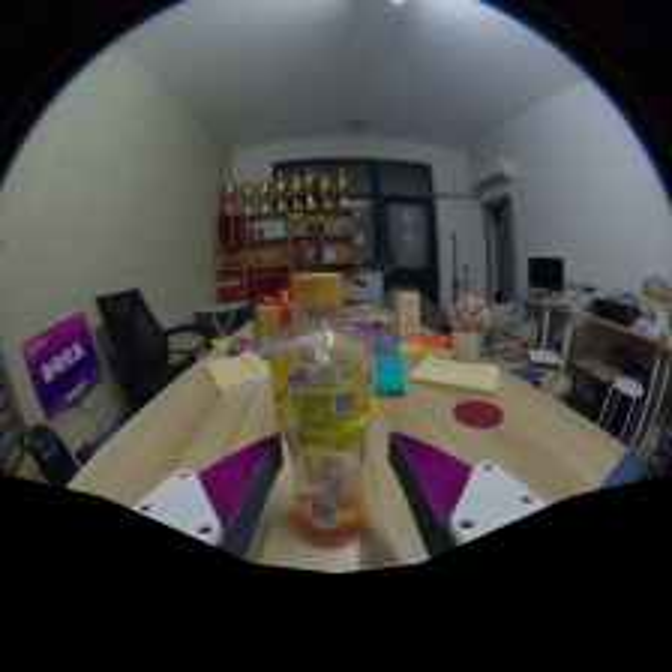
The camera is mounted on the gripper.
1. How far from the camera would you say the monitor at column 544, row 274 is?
Approx. 215.2 cm
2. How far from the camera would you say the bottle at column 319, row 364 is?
Approx. 13.8 cm
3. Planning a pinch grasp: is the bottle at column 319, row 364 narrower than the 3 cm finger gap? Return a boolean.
False
